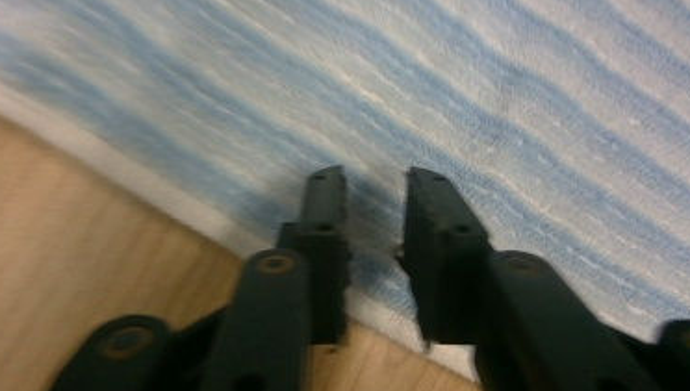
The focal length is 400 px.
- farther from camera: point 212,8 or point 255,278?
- Point 212,8
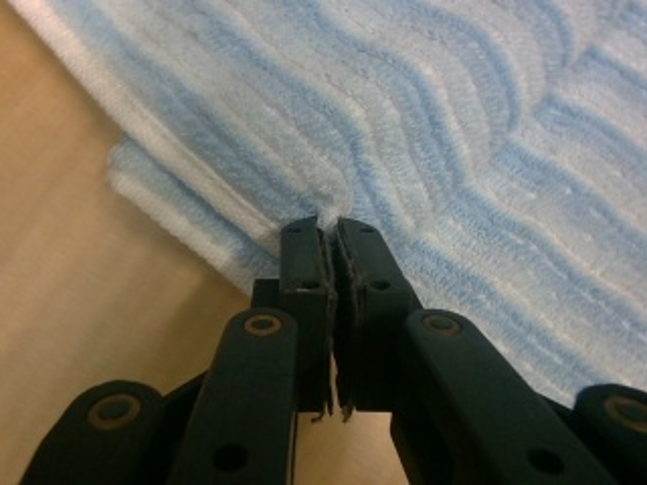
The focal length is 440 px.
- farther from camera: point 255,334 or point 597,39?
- Point 597,39
